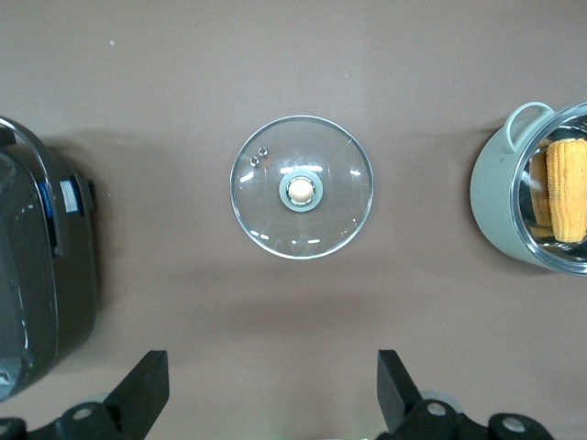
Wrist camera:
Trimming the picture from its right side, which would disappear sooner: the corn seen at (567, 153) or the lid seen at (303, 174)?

The corn

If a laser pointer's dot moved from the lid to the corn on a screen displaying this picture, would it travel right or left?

Right

